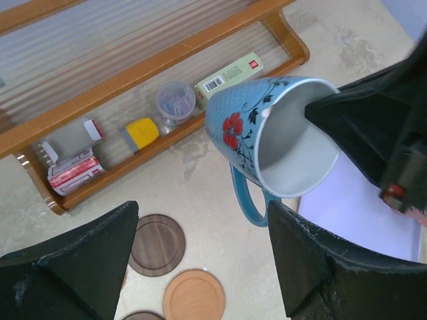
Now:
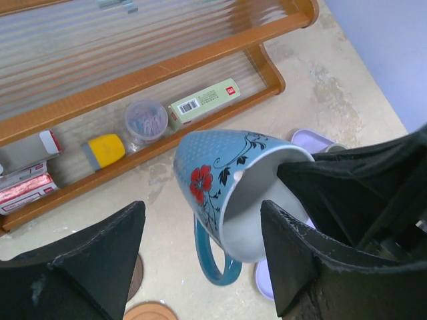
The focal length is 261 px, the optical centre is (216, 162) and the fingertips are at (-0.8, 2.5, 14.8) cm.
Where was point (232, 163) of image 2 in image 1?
[259, 103]
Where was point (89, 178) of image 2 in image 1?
[130, 159]
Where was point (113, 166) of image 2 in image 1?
[150, 147]
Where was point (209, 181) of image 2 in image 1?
[240, 125]
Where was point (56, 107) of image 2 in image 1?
[92, 93]
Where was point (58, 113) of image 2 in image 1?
[94, 98]
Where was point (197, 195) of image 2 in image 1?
[231, 142]
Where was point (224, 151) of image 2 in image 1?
[250, 96]
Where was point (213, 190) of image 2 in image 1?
[244, 132]
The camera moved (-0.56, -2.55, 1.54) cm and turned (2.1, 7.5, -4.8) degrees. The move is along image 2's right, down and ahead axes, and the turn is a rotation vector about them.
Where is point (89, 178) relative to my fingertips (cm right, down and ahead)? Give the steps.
In image 1: (130, 159)
Lens distortion: small
Without the rotation = (130, 159) rotated by (-2.1, -7.5, 4.8) degrees = (90, 160)
Parallax in y = 160 − 178 = -18 px
Pixels from centre = 160 − 162 = -2 px
Depth = (focal length × move down − pixels from centre × move ahead) ÷ parallax = (261 × (-2.55) − (-2) × 1.54) ÷ (-18) = (-665.55 − (-3.08)) ÷ (-18) = -662.47 ÷ (-18) = 36.8 cm
Right of the camera ≈ -18.1 cm
Down from the camera ≈ 2.3 cm
From the fingertips = (right, down, depth) − fingertips = (-18.1, 2.3, 36.8) − (-0.8, 2.5, 14.8) = (-17.3, -0.2, 22.0) cm
Is that point where the fingertips would close? no
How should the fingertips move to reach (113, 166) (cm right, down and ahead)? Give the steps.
In image 1: (150, 147)
Lens distortion: small
Without the rotation = (150, 147) rotated by (-2.1, -7.5, 4.8) degrees = (114, 149)
Parallax in y = 149 − 166 = -17 px
Pixels from centre = 149 − 162 = -13 px
Depth = (focal length × move down − pixels from centre × move ahead) ÷ parallax = (261 × (-2.55) − (-13) × 1.54) ÷ (-17) = (-665.55 − (-20.02)) ÷ (-17) = -645.53 ÷ (-17) = 38.0 cm
Right of the camera = (x − centre x) × depth ÷ focal length = (113 − 216) × 38.0 ÷ 261 = -15.0 cm
Down from the camera = (y − centre y) × depth ÷ focal length = (166 − 162) × 38.0 ÷ 261 = 0.6 cm
From the fingertips = (right, down, depth) − fingertips = (-15.0, 0.6, 38.0) − (-0.8, 2.5, 14.8) = (-14.2, -1.9, 23.2) cm
Is that point where the fingertips would close? no
